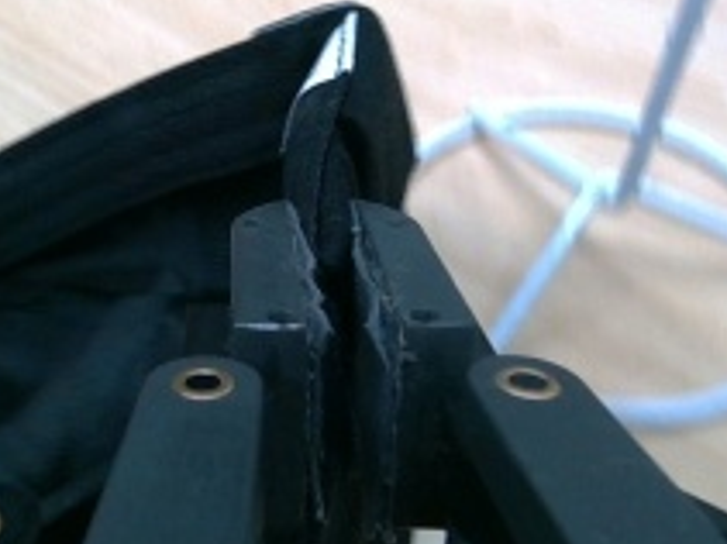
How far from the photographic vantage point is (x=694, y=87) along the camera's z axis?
0.320 m

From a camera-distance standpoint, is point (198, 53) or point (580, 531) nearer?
point (580, 531)

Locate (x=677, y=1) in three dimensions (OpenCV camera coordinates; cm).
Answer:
(14.4, -12.6, 36.2)

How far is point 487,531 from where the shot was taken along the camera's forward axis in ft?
0.231

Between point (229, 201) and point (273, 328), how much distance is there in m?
0.127

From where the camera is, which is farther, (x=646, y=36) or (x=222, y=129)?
(x=646, y=36)

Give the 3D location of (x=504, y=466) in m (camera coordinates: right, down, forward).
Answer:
(0.011, 0.016, 0.065)

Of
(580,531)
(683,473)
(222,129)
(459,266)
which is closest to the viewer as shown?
(580,531)

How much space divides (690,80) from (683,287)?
113mm

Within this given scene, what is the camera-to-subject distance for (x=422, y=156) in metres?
0.285

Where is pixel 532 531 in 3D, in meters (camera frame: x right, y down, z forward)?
(0.012, 0.019, 0.060)

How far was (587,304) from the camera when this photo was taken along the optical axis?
0.249 meters

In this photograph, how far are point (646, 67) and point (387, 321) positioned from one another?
286 mm

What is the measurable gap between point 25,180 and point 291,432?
0.159m

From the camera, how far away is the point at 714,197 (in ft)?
0.915

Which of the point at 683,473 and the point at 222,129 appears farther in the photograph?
the point at 683,473

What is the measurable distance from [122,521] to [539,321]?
203mm

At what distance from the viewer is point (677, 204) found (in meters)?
0.277

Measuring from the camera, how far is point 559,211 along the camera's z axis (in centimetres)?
27.4

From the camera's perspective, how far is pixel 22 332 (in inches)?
8.37

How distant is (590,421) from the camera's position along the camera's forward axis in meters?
0.069

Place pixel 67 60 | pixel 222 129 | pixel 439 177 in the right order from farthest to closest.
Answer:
pixel 67 60
pixel 439 177
pixel 222 129

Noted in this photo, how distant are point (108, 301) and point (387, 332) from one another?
5.85 inches
